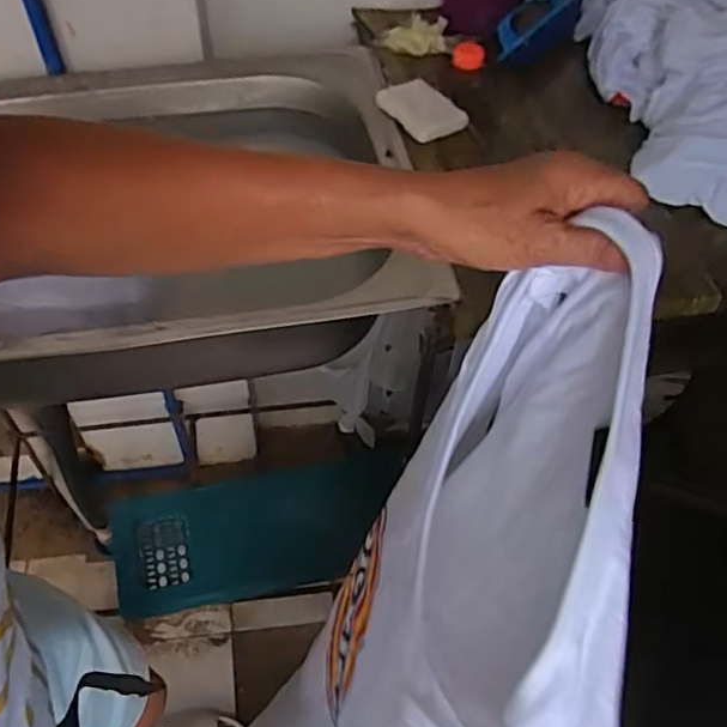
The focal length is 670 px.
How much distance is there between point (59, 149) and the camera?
1.129 feet

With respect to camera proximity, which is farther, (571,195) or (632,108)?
(632,108)

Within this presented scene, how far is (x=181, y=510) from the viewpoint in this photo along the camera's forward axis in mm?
1035

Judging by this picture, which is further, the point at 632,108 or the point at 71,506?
the point at 71,506

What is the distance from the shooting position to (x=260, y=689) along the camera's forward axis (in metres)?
1.101

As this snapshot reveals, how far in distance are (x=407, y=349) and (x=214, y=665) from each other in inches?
27.79

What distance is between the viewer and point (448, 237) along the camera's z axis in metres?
0.370

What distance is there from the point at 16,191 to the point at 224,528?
77.6cm

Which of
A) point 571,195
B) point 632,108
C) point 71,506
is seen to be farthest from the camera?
point 71,506

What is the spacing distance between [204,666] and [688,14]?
1127 millimetres

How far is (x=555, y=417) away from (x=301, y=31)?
30.54 inches

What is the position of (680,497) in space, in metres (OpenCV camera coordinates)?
(0.591, 0.273, 1.299)

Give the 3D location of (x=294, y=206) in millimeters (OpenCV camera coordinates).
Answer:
(-38, -74, 364)

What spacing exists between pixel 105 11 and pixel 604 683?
31.13 inches

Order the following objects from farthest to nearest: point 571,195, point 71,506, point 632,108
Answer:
point 71,506 → point 632,108 → point 571,195

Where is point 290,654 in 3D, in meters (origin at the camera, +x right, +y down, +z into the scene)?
(-0.135, 0.537, 1.134)

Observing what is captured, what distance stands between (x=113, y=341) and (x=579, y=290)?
1.117 ft

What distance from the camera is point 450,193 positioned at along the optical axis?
0.364 metres

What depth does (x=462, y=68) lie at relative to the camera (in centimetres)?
80.5

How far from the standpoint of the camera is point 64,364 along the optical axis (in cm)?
54.5

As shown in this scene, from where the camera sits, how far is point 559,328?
40.9 cm

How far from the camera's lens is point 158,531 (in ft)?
3.310
